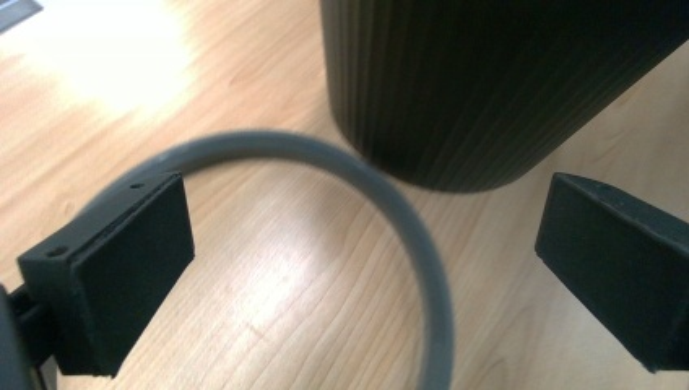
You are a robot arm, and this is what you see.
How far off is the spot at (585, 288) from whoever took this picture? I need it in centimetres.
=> around 7.5cm
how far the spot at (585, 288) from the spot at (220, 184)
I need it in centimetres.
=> around 24.1cm
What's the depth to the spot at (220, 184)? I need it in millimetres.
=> around 265mm
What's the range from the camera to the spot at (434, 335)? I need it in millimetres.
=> around 220mm
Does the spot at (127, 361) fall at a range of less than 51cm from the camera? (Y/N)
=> Y
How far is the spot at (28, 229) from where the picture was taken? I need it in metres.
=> around 0.245m
